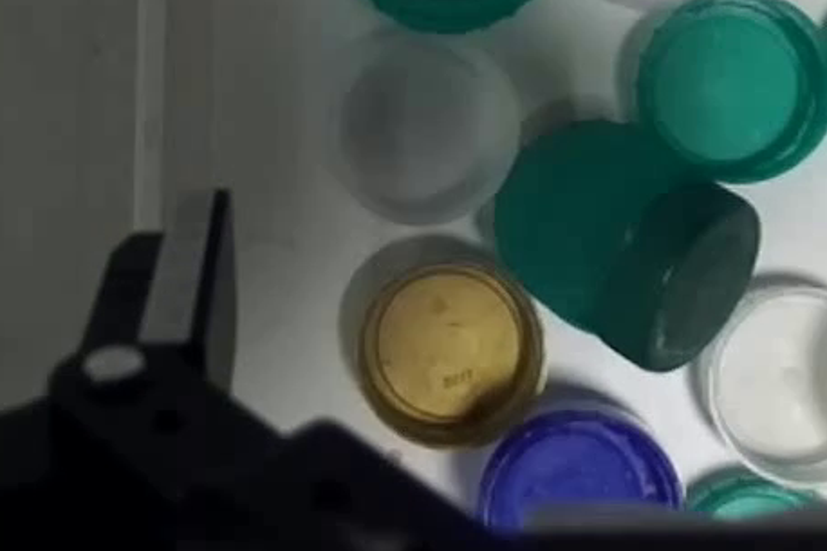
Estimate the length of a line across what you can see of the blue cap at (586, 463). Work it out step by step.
True size ≈ 3.7 cm
Edges: (481, 476), (665, 454)
Size in pixels = √((665 - 481)² + (476 - 454)²) = 185 px
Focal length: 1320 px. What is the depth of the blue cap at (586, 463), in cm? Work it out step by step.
Distance = focal length × true size / size in pixels = 1320 × 3.7 / 185 = 26.4 cm
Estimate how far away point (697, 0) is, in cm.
27.3
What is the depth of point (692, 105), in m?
0.273
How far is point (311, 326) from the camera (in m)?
0.277
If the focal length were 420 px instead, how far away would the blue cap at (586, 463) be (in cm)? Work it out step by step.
Distance = focal length × true size / size in pixels = 420 × 3.7 / 185 = 8.4 cm
